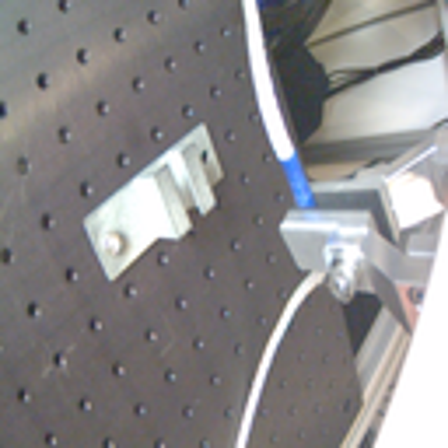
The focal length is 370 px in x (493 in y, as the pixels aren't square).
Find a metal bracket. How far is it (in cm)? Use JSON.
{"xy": [155, 204], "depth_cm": 19.6}
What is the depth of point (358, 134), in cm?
100.7
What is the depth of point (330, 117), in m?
1.067
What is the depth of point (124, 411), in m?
0.204
